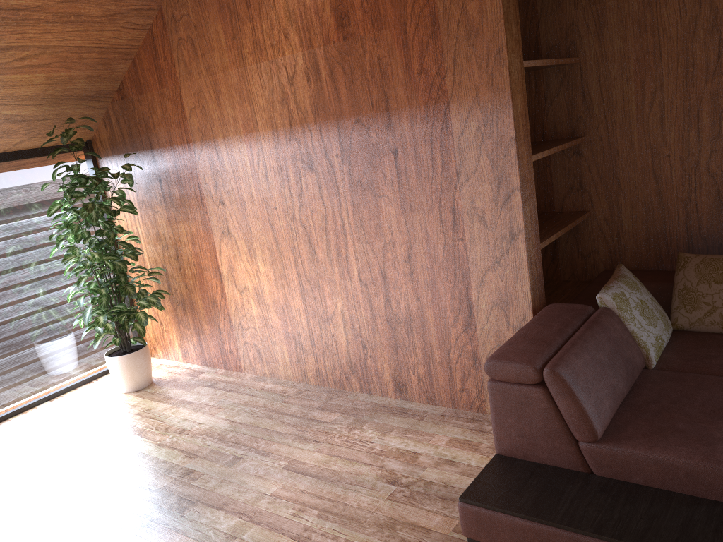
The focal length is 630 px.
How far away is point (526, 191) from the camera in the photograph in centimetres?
255

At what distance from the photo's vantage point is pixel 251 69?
316 cm

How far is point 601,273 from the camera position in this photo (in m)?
3.19

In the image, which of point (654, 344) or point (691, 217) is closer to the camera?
point (654, 344)

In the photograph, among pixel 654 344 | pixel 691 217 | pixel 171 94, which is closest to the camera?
pixel 654 344

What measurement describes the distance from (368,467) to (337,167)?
1395mm

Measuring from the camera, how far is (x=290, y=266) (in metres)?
3.41

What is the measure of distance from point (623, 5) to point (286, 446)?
2.56 meters

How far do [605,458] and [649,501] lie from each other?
0.18m

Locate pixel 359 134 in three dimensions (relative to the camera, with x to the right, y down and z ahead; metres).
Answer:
(-0.06, -0.65, 2.89)

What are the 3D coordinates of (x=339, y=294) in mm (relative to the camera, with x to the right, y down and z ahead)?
(-169, 104, 3260)

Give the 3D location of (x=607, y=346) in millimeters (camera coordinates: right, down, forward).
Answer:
(855, 259, 2269)

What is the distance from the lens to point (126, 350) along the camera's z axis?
393 centimetres

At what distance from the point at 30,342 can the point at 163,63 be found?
192 cm

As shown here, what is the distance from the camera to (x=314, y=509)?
7.93 feet

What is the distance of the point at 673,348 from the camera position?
2569mm

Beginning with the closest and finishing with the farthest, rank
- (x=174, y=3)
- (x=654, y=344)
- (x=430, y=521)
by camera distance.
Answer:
(x=430, y=521) < (x=654, y=344) < (x=174, y=3)

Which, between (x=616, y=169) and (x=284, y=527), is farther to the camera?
(x=616, y=169)

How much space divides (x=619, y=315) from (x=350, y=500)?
4.22ft

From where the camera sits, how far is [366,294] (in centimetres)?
315

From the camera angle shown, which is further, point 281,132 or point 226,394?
point 226,394

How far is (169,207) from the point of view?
12.8 feet

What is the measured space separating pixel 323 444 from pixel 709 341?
5.66ft
